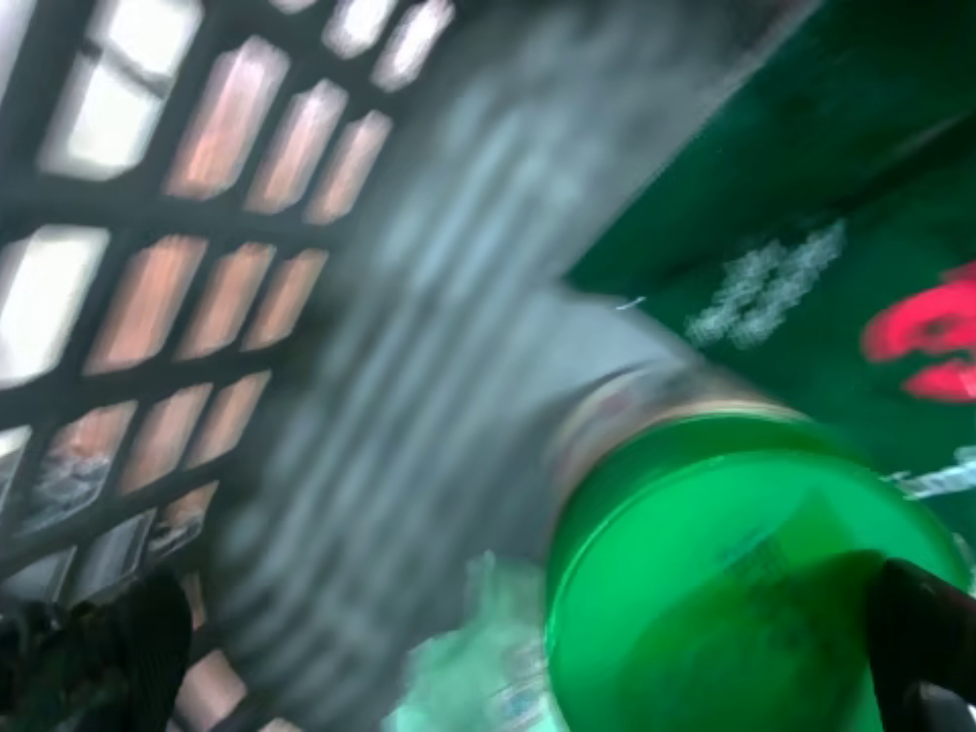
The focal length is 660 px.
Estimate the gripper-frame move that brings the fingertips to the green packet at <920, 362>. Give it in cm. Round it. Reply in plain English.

Move the gripper 9 cm to the right, 1 cm up and 7 cm forward.

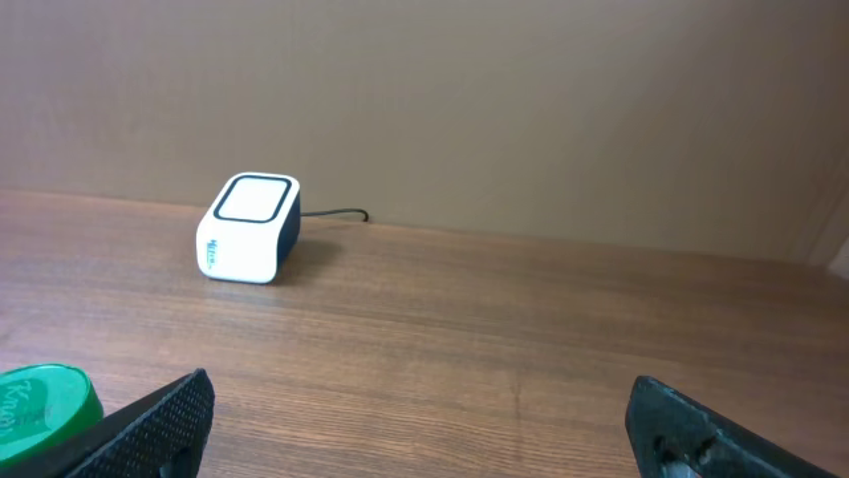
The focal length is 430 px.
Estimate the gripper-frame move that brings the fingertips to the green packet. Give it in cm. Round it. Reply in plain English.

Move the gripper 18 cm to the left, 9 cm down and 8 cm forward.

